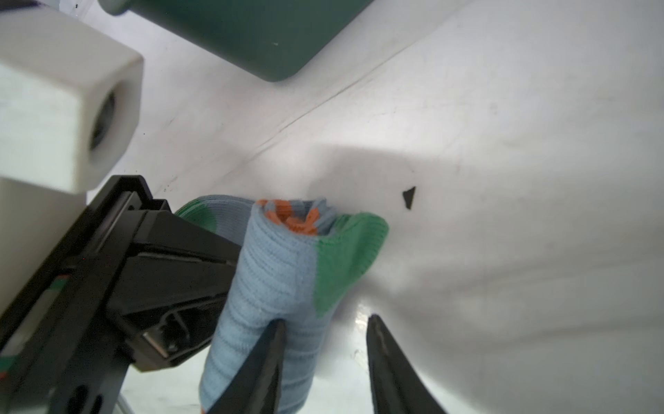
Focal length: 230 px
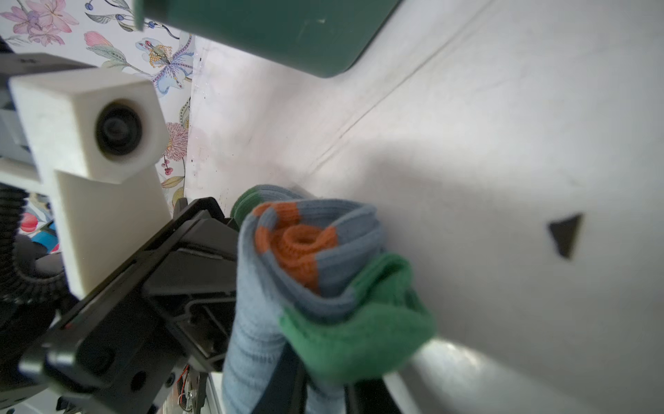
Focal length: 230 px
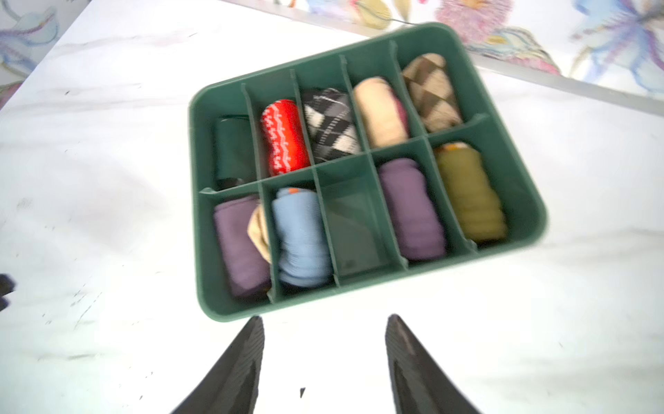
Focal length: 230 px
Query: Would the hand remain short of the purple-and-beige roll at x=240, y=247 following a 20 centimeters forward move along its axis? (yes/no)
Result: No
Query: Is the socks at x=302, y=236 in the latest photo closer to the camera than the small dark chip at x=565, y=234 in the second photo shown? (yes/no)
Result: No
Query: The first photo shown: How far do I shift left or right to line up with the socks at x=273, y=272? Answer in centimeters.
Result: Left: 1.7 centimeters
